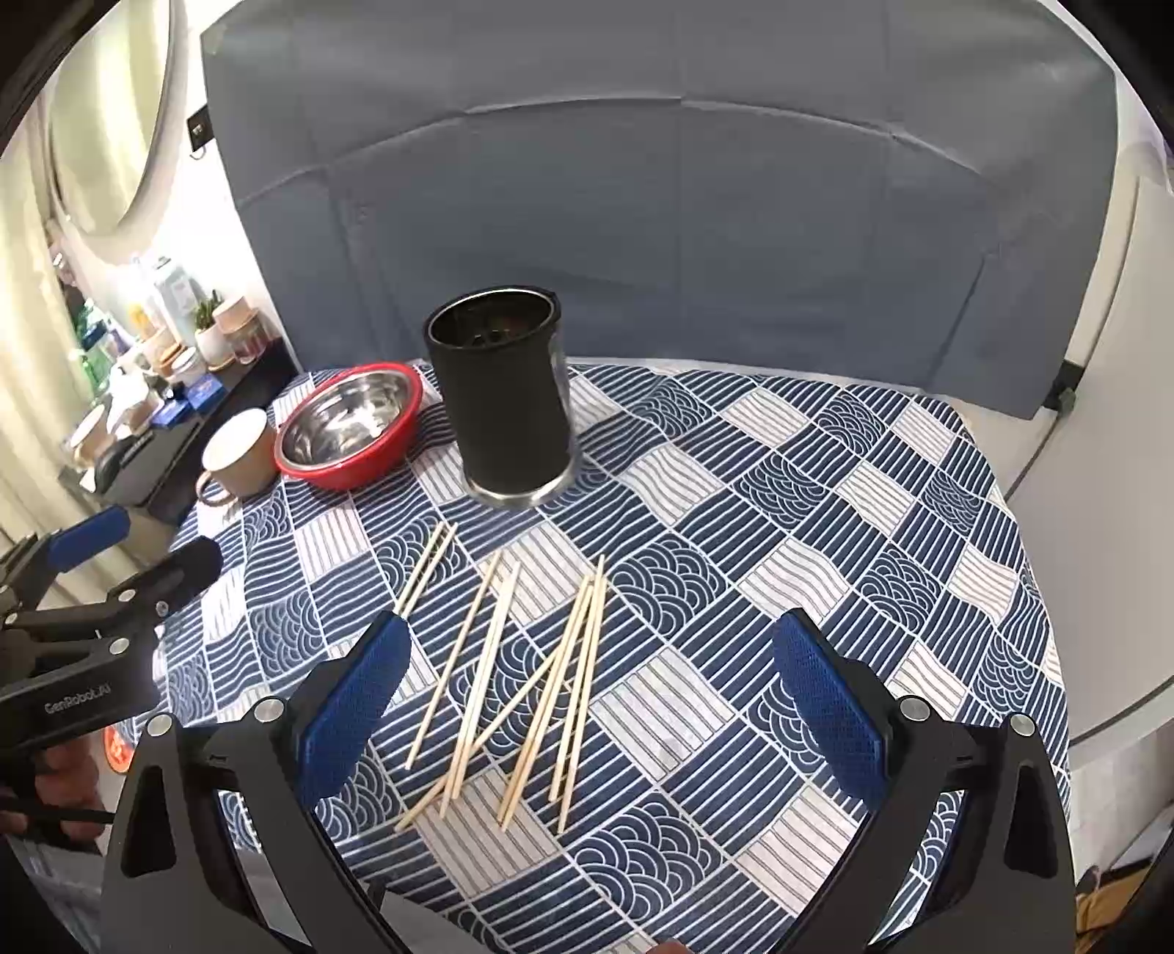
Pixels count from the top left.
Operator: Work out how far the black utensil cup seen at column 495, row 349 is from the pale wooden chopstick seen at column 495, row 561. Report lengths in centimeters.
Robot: 17.0 cm.
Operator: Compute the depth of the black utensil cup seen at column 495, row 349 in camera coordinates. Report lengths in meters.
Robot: 0.292 m.
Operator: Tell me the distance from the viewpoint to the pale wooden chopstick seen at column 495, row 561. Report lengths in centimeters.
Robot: 36.3 cm.
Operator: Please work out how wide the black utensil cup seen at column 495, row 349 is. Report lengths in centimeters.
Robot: 9.8 cm.
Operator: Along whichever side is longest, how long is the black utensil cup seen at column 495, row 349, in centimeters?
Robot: 19.5 cm.
